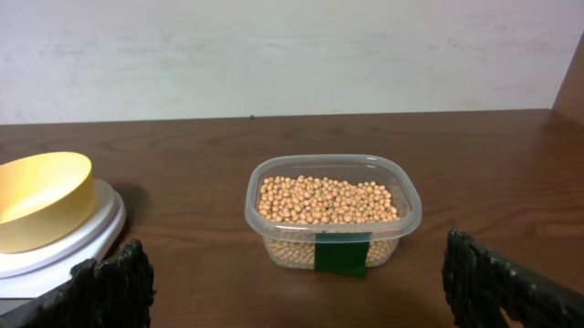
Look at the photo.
For the fingertips to be even with the pale-yellow bowl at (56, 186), the arm must advance 21.7 cm.
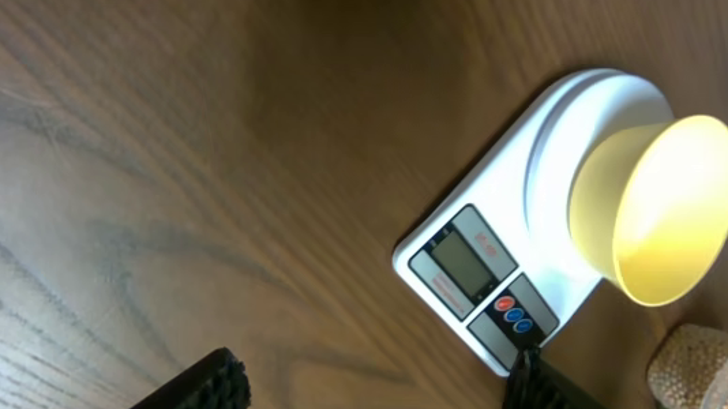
For the fingertips to be even with the yellow scoop, the arm must advance 21.3 cm.
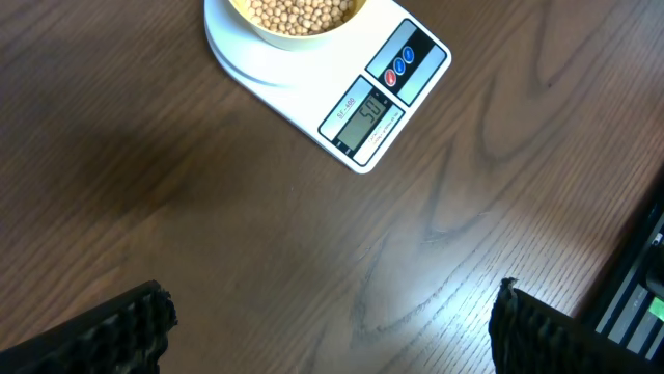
For the fingertips to be even with the bowl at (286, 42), the arm must advance 21.4 cm.
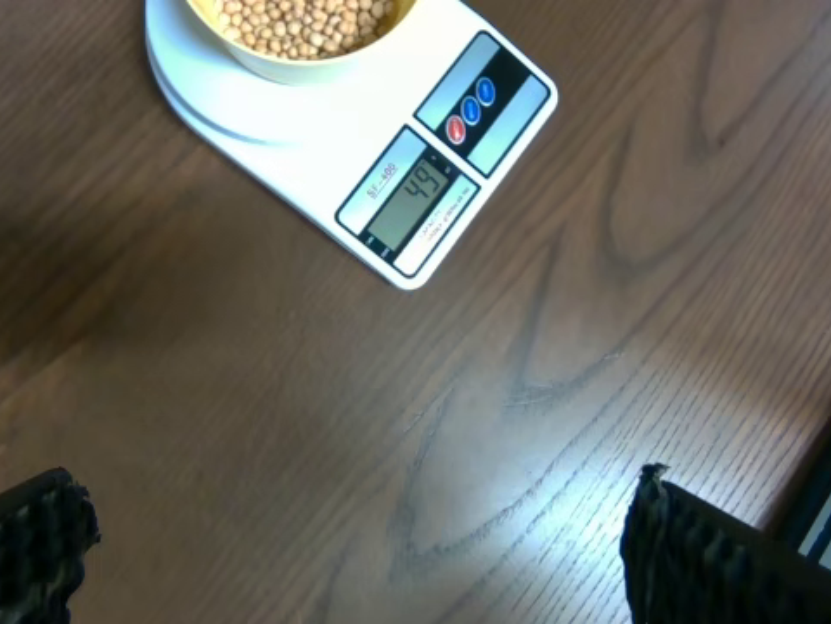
For the fingertips to be even with the scale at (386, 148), the arm must advance 24.5 cm.
